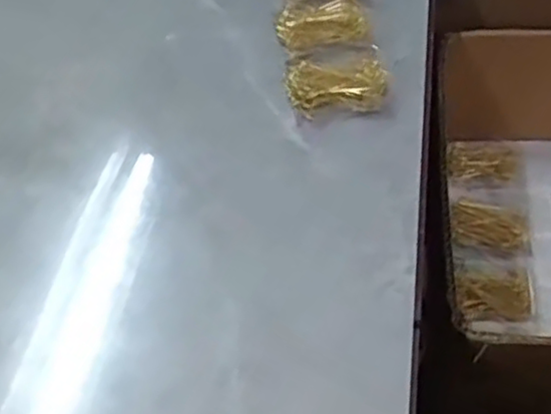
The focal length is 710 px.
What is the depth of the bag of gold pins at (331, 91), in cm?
52.7
